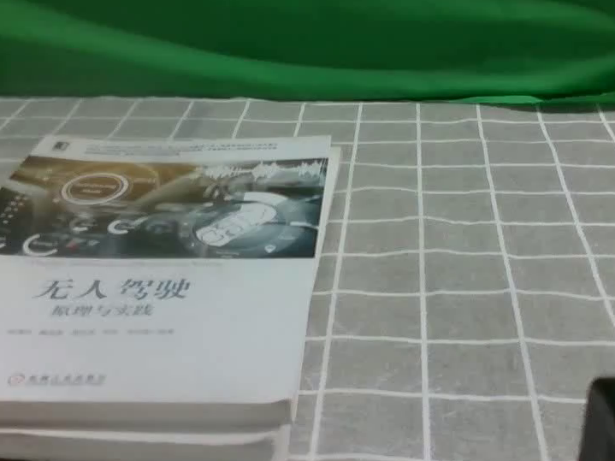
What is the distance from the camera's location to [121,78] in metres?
0.677

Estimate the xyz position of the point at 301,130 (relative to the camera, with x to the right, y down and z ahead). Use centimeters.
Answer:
(-0.5, -7.8, 60.2)

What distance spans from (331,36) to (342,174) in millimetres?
165

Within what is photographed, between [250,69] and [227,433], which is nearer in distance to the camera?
[227,433]

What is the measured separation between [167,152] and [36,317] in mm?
196

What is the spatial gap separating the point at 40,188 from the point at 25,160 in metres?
0.046

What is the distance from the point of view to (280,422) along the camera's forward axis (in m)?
0.319

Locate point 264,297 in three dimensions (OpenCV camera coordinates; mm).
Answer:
(-22, 34, 394)

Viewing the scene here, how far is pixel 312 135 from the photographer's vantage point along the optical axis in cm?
59.2

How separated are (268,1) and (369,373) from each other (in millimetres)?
375

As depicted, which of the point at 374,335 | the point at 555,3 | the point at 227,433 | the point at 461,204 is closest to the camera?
the point at 227,433

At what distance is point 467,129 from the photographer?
0.595 meters

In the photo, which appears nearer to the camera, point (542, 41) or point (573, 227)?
point (573, 227)

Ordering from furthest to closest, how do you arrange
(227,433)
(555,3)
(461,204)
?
(555,3)
(461,204)
(227,433)

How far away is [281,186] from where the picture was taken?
1.663ft

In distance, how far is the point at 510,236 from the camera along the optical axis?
1.529 ft

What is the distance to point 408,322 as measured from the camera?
0.401 meters

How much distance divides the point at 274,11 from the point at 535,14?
21.2cm

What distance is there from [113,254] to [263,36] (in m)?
0.289

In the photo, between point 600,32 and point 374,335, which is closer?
point 374,335

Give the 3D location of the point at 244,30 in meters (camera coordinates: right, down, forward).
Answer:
(-0.053, -0.168, 0.654)

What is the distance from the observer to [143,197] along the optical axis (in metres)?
0.496

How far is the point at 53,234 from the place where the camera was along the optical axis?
460 millimetres
